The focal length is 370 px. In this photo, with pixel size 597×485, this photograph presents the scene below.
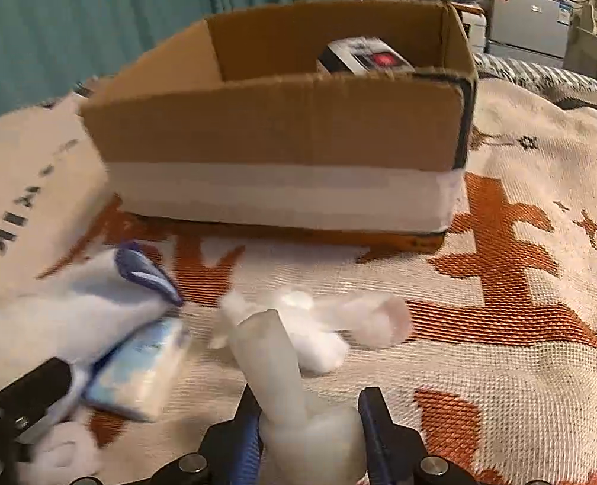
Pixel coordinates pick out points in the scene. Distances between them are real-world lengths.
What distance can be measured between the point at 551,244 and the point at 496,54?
5.255 feet

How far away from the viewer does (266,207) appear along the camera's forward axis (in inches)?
7.87

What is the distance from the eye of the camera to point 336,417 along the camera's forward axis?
9.7cm

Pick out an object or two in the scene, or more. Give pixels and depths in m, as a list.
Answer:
- box [278, 140]: 0.166 m
- sock [65, 318]: 0.133 m
- knotted white foam tube [278, 365]: 0.095 m
- small blue-white tissue pack [142, 371]: 0.152 m
- dark package [367, 60]: 0.198 m

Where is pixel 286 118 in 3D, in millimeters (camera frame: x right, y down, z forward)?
(-6, -56, 157)

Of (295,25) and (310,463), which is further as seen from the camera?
(295,25)

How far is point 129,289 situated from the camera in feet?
0.478

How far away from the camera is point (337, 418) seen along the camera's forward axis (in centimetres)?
9.7

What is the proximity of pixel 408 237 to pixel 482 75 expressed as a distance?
1.047 feet

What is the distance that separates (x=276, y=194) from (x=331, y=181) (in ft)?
0.103

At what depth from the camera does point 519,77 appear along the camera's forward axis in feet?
1.309

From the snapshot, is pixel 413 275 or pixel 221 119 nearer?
pixel 221 119

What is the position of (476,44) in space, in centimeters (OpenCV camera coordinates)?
(76.4, -91.7, 131.8)

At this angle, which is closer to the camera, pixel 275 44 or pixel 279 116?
pixel 279 116

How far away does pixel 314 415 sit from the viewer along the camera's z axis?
0.317ft

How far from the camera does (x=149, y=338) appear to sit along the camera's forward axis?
0.164m

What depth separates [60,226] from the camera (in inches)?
11.40

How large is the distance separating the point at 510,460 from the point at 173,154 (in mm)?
216
